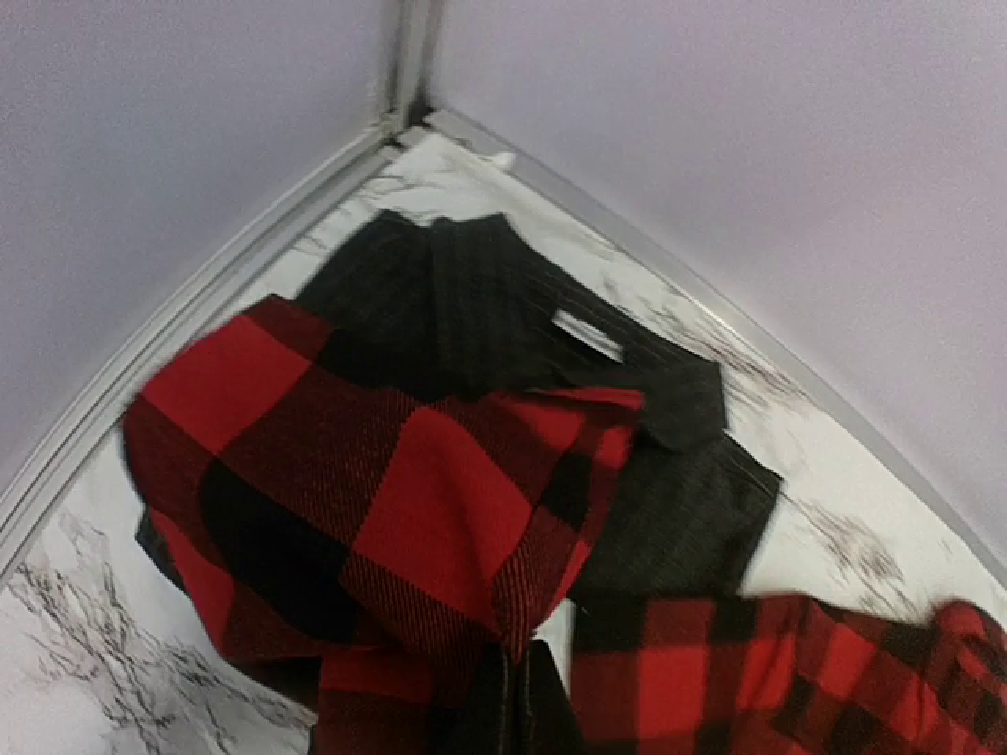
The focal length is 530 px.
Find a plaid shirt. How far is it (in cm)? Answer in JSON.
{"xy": [792, 675], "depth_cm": 22.6}
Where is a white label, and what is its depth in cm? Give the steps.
Location: (564, 321)
Edge pixels: (554, 315), (622, 354)
Span in the image = √((622 − 554)² + (354 − 315)²) = 78 px
True span ≈ 3.7 cm
Depth = focal length × true span ÷ span in the image = 530 × 3.7 ÷ 78 = 25.1 cm
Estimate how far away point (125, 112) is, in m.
0.170
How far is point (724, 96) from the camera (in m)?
0.239
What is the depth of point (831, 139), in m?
0.219
